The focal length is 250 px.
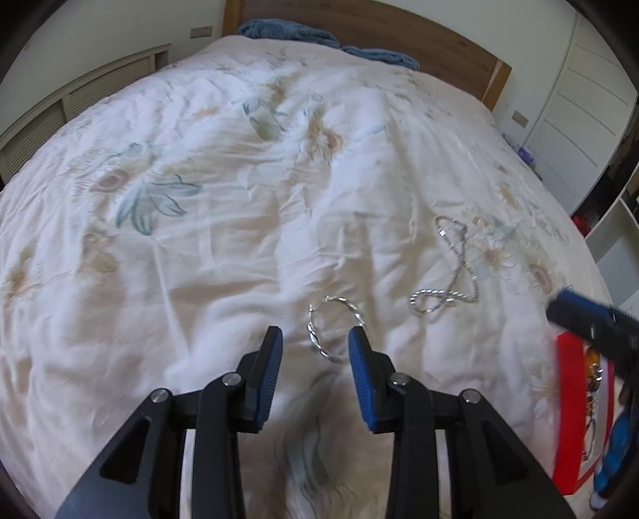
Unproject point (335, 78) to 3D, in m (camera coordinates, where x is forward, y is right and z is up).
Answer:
(0.548, 0.054, 0.547)

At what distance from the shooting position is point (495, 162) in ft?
1.526

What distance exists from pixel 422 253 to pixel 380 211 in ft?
0.171

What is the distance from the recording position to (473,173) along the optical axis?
348 millimetres

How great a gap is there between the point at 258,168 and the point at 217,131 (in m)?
0.087

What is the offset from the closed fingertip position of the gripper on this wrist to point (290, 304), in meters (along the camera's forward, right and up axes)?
(0.006, -0.014, 0.015)

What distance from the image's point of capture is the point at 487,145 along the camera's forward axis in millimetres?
561

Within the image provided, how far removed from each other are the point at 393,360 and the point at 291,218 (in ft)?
0.420

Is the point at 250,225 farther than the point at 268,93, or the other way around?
the point at 268,93

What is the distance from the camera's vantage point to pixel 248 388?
7.4 cm

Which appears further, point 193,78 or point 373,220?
point 193,78

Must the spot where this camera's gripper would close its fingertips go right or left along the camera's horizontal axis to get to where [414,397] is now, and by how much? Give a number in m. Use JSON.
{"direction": "right", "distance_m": 0.032}

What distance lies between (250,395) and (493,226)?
331 mm

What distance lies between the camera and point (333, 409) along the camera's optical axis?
11.5 centimetres

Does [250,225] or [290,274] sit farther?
[250,225]

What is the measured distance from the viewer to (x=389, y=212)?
192 mm

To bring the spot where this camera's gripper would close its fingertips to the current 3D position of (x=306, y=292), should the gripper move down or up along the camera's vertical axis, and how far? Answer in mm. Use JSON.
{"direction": "up", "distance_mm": 21}

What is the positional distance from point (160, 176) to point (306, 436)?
0.739 ft

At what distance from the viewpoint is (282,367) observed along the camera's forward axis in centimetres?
11.8

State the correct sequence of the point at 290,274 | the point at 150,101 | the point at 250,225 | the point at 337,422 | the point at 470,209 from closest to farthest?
the point at 337,422 < the point at 290,274 < the point at 250,225 < the point at 470,209 < the point at 150,101

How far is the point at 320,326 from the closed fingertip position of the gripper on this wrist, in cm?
0.6

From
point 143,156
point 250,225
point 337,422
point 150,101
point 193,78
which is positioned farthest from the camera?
point 193,78

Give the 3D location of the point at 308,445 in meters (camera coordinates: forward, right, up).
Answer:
(0.102, -0.004, -0.091)

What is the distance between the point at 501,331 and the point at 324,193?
0.217 m

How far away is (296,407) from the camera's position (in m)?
0.110

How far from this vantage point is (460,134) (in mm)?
509

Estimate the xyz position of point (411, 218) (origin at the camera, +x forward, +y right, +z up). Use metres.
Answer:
(0.206, 0.086, 0.045)
